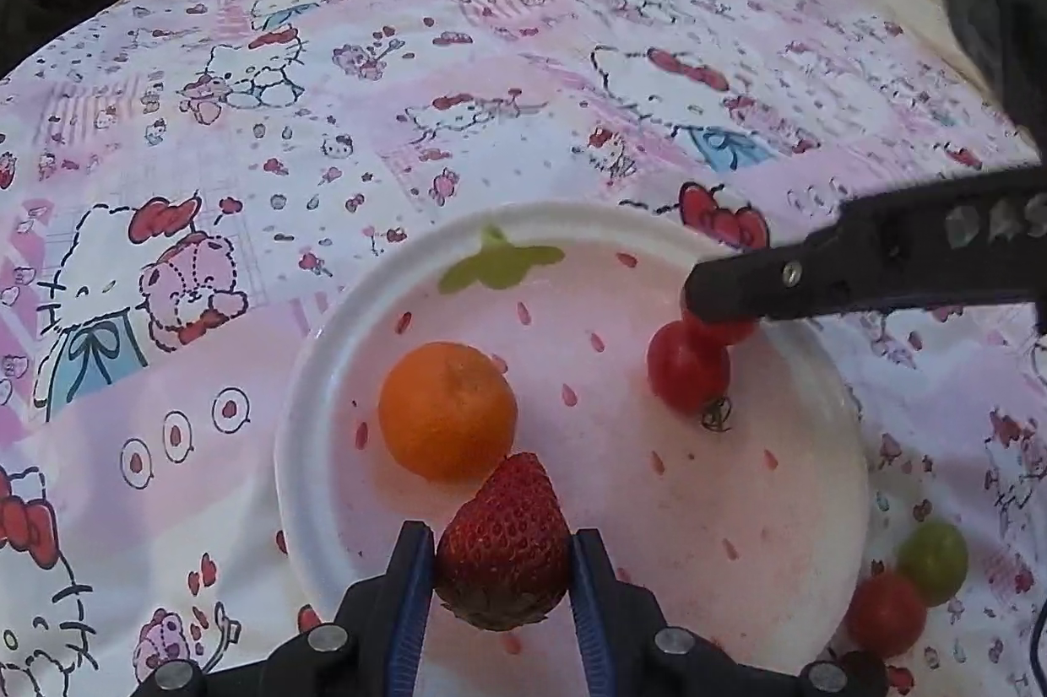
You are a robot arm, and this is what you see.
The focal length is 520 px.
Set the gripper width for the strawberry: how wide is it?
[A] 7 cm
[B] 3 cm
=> [B]
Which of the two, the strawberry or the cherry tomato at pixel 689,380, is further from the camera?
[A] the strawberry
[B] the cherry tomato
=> [B]
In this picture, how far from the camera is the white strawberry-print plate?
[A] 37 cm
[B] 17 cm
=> [B]
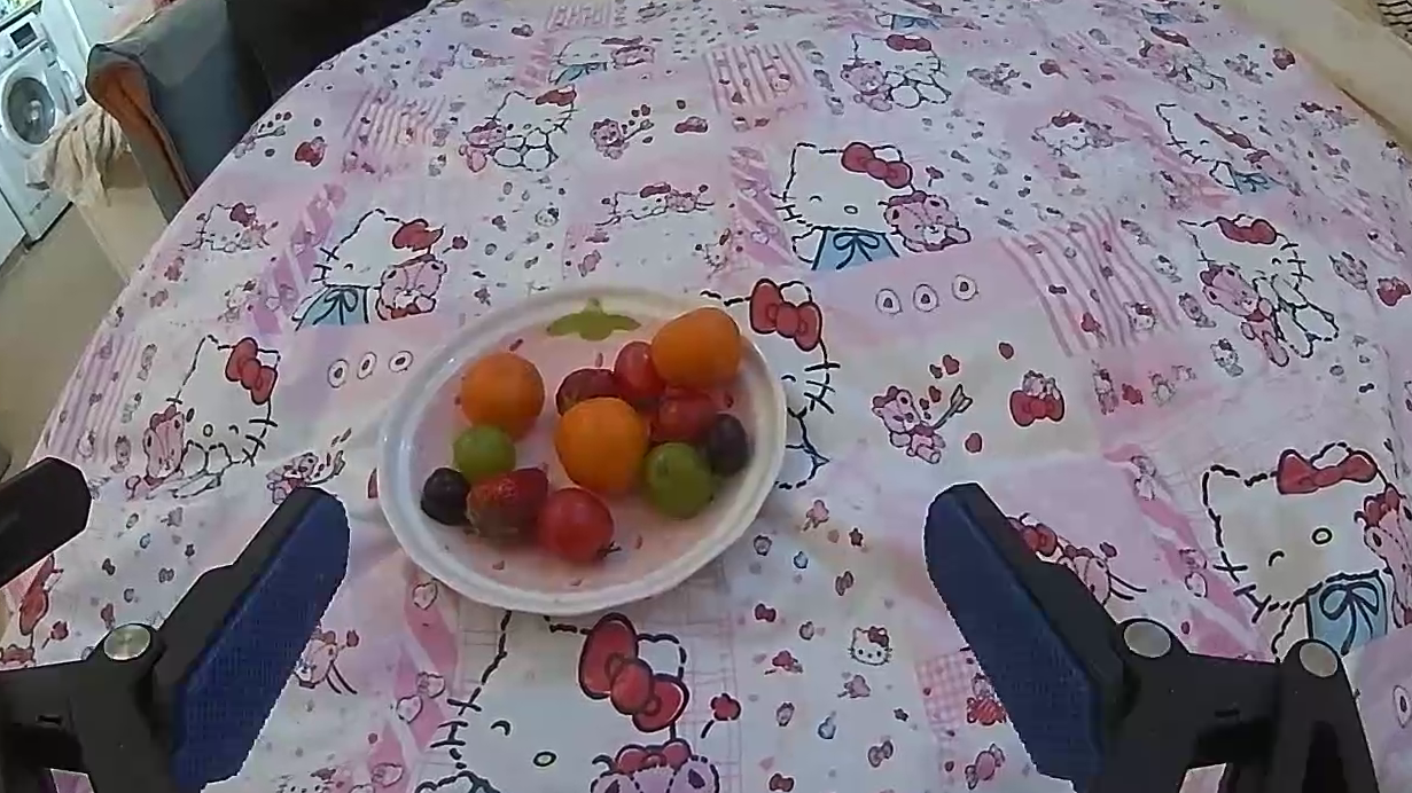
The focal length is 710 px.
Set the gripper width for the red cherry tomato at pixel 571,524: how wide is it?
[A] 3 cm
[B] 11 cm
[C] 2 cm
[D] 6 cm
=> [A]
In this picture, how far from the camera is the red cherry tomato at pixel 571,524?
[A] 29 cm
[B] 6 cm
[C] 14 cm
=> [A]
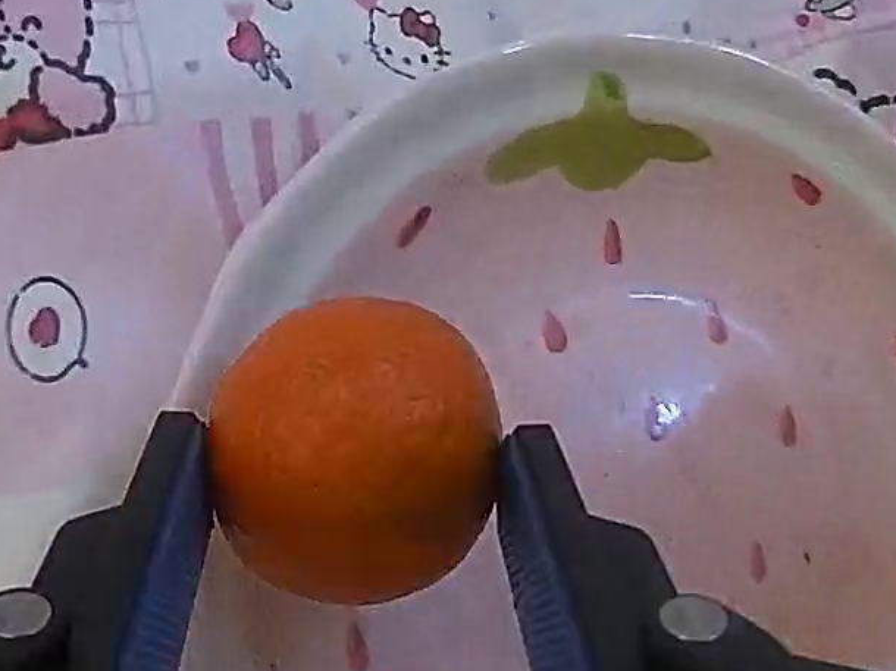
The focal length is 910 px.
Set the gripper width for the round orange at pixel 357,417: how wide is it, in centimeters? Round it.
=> 4 cm.
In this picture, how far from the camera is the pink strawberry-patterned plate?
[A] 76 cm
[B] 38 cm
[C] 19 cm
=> [C]
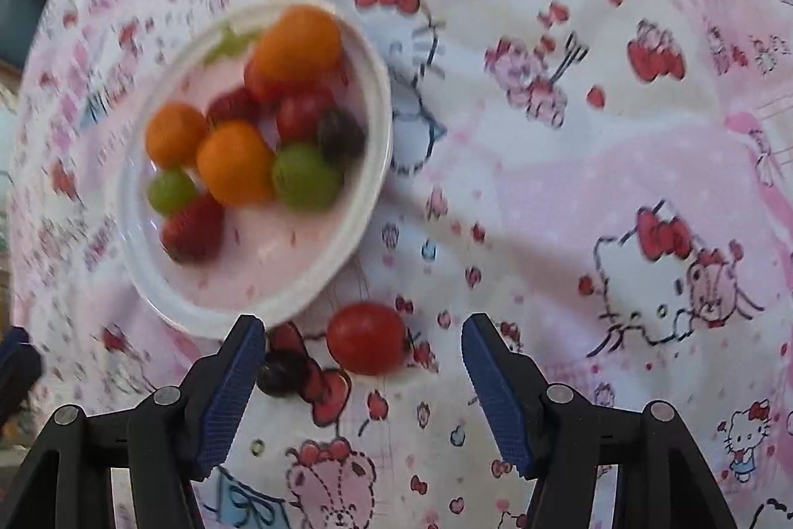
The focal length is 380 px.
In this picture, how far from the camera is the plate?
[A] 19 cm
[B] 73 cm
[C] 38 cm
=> [A]
